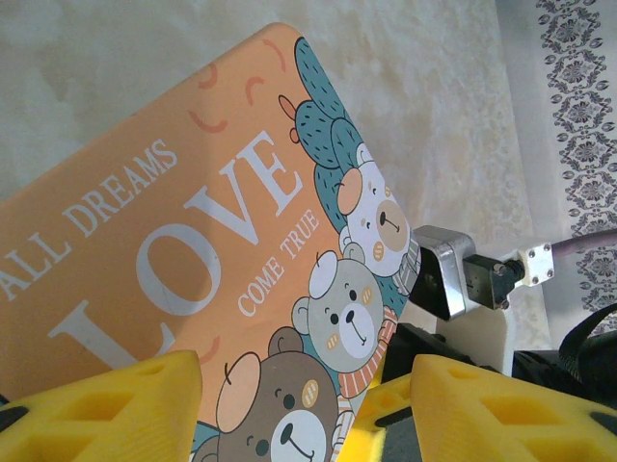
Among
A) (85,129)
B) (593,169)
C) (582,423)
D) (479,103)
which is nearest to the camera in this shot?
(582,423)

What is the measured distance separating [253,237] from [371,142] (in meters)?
0.204

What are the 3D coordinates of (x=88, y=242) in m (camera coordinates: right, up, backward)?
(-0.049, -0.002, -0.086)

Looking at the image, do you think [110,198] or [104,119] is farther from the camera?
[104,119]

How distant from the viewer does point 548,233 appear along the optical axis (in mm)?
616

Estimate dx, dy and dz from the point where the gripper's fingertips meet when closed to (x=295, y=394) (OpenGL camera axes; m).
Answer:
(-0.003, -0.019, -0.031)

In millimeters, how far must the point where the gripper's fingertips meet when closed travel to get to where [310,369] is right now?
39

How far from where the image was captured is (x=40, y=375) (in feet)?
0.252

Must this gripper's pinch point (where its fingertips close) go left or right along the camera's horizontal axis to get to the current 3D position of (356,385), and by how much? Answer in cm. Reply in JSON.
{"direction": "right", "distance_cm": 2.0}

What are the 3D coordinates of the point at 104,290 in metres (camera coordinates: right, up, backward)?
(-0.046, -0.013, -0.087)

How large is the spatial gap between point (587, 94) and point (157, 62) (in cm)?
62.3

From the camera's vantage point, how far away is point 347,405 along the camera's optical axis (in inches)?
5.59

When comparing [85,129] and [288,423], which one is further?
[85,129]

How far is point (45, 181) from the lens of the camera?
8.1 cm

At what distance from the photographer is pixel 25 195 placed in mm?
79

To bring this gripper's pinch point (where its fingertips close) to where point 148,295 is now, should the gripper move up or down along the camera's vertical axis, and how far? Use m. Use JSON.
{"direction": "up", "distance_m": 0.019}

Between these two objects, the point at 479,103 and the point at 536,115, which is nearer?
the point at 479,103

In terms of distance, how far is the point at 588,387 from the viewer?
0.196 meters

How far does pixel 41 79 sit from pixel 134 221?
0.320ft

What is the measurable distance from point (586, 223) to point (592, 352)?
0.483 meters

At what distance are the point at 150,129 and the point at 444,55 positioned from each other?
0.400m

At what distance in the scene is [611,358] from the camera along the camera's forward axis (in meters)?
0.190

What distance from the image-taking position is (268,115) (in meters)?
0.127

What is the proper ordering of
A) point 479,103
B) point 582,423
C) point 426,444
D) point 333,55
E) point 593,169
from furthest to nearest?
1. point 593,169
2. point 479,103
3. point 333,55
4. point 426,444
5. point 582,423

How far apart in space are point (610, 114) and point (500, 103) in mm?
165

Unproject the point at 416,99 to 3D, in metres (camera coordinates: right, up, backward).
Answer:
(0.108, 0.126, -0.354)

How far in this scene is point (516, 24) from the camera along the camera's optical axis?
1.921 ft
